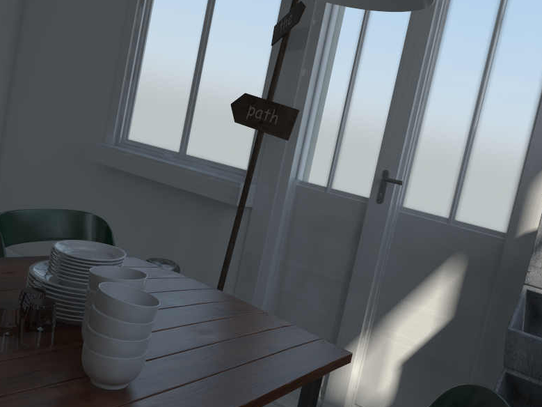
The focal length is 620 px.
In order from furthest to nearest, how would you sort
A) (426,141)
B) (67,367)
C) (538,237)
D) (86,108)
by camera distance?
(86,108) > (426,141) > (538,237) > (67,367)

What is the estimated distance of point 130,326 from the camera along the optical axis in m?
1.31

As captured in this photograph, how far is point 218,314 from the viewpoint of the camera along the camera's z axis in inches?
79.9

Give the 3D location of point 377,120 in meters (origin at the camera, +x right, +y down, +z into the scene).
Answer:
(0.57, -0.44, 3.29)

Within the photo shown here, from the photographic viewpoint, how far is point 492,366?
2.81 m

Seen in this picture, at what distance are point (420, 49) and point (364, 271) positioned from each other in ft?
3.79

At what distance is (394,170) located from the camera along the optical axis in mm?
3132

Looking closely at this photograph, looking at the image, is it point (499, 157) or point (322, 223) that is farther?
point (322, 223)

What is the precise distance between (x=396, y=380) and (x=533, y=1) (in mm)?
1941

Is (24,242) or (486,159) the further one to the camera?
(486,159)

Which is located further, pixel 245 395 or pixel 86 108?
pixel 86 108

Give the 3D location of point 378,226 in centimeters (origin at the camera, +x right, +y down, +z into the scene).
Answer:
(55, 12, 317)

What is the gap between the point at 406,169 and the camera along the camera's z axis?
3.15 m

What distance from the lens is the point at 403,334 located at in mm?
3139

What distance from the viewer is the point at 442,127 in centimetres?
307

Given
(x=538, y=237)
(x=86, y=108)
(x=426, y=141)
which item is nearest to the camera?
(x=538, y=237)

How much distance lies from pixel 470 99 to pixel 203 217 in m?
1.78

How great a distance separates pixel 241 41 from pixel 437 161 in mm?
1518

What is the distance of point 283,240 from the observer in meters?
3.60

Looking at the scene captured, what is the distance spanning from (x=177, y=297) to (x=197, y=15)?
2549mm

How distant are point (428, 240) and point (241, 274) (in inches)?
46.1

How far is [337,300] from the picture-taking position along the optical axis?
3.37 m

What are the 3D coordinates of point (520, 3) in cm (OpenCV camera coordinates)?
(116, -93, 287)
